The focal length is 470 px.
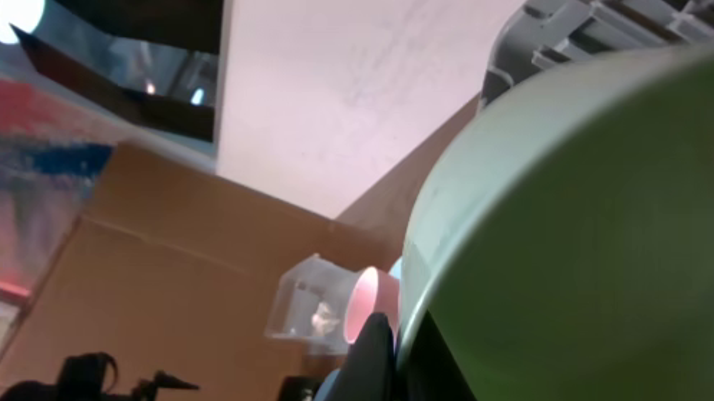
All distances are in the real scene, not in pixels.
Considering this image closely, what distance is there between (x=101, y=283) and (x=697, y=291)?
1.270 m

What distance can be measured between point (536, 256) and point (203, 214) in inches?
49.01

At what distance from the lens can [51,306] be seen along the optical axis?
113.0 cm

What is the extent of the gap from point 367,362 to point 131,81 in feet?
4.090

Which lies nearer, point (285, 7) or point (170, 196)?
point (285, 7)

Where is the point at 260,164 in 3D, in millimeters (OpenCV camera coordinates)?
(-235, -90, 1168)

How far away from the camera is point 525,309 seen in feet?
0.452

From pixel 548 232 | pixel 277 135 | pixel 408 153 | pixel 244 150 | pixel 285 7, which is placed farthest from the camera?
pixel 244 150

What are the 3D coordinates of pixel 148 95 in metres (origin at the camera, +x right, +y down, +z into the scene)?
(-0.511, -0.259, 1.171)

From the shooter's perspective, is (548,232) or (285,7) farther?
(285,7)

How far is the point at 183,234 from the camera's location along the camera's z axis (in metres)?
1.257

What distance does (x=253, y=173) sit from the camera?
1.237m

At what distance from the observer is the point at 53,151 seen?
3.985ft

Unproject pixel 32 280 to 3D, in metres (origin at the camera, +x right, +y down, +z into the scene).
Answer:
(-0.749, 0.185, 1.135)

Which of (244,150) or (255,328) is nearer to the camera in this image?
(244,150)

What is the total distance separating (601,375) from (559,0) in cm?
26.4

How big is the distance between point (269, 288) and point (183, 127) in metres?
0.484

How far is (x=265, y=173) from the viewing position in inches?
47.62

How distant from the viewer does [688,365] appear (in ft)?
0.446

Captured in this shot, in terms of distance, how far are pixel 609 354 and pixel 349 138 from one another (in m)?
0.763

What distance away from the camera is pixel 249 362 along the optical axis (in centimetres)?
122.7

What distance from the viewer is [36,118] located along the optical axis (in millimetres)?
1221

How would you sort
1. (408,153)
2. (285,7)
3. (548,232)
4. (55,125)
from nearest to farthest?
1. (548,232)
2. (285,7)
3. (408,153)
4. (55,125)
